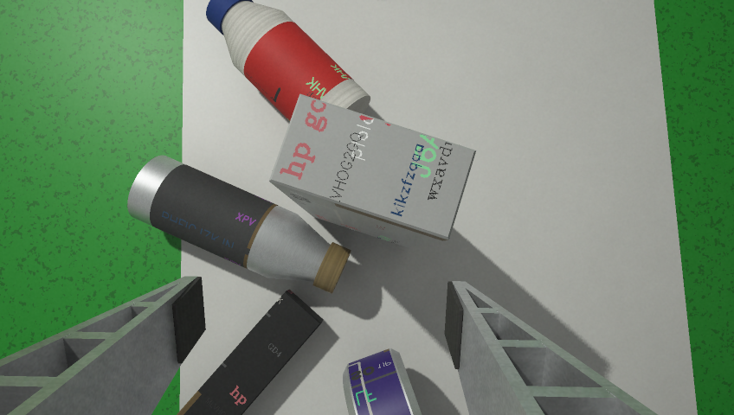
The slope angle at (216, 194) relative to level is 35°.
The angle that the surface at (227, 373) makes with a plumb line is 90°.
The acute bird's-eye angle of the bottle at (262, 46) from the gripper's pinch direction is 44°.
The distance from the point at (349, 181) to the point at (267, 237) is 0.12 metres.
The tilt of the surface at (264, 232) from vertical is 80°.
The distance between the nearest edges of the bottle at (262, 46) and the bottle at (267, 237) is 0.04 metres.
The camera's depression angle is 84°.
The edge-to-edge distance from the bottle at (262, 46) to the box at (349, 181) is 0.01 metres.
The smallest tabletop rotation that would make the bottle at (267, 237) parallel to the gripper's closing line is 23°.
